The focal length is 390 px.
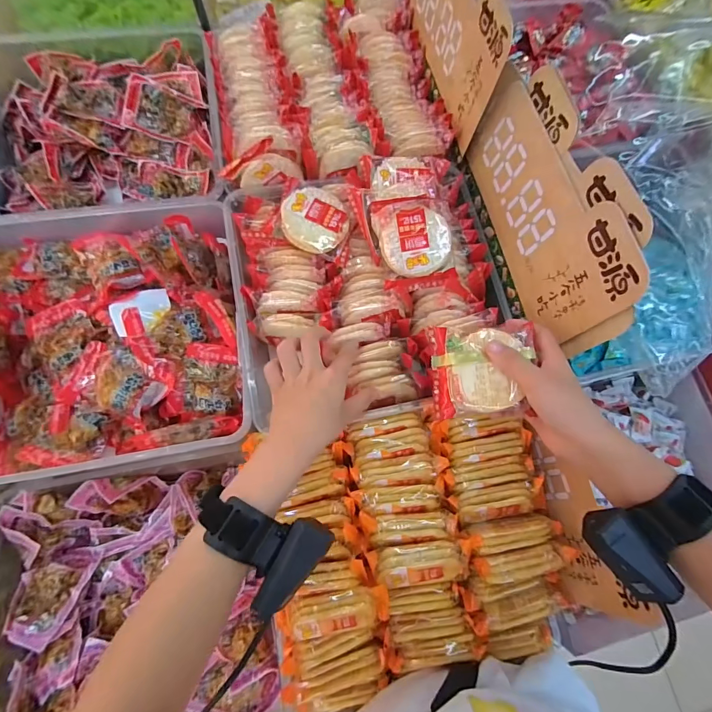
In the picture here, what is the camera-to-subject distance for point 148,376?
0.440 meters

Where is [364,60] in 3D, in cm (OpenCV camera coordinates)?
(1.4, -40.8, 55.3)

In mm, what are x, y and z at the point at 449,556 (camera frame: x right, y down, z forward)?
(92, 196, 367)

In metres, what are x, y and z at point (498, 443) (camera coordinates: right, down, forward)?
(0.153, 0.094, 0.404)

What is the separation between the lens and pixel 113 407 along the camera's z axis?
43.3cm

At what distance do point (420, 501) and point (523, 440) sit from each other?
129mm

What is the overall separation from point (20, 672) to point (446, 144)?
759mm

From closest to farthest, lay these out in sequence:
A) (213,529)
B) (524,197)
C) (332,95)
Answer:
(213,529) < (524,197) < (332,95)

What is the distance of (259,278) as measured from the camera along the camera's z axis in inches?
17.90

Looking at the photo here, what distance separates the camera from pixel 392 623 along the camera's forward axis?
38.3 centimetres

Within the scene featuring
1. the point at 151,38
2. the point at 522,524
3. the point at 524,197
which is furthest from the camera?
the point at 151,38

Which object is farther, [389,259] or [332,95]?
[332,95]

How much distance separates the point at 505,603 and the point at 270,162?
0.555 metres

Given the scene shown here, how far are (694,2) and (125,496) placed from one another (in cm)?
100.6

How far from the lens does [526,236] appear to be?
0.424 meters

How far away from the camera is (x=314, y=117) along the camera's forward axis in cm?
51.1

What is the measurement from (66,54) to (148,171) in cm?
22.5

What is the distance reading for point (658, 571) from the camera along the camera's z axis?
0.258 metres

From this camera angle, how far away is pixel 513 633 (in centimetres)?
40.8

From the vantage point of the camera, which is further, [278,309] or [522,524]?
[278,309]

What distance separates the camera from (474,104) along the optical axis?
0.450 m

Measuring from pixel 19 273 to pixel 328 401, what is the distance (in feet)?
1.358

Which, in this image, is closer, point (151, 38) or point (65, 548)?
point (65, 548)
